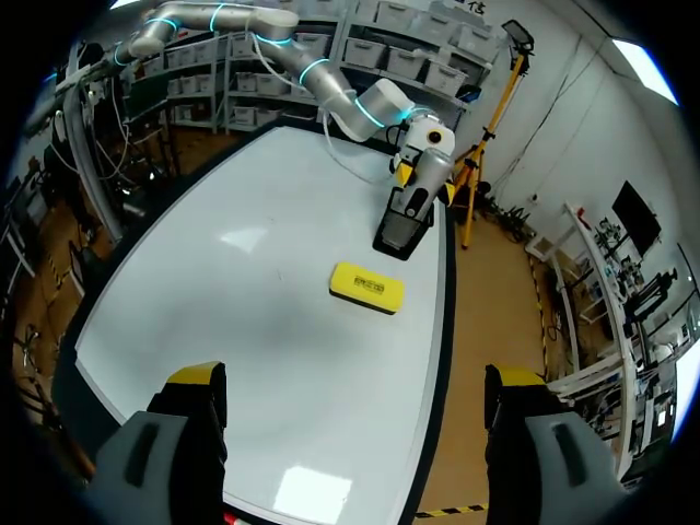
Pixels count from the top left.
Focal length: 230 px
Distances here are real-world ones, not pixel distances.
How far from the spot at column 446, row 373 is the spot at column 282, row 334?
250 mm
Which has the lower depth value, the spot at column 350, row 427 or the spot at column 363, row 267?
the spot at column 350, row 427
Tell me which of the spot at column 256, row 136 and the spot at column 418, row 131 is more distant from the lens.
the spot at column 256, row 136
Can you tell if the spot at column 282, row 334 is closer to the camera than the spot at column 473, row 362? True or false?
true
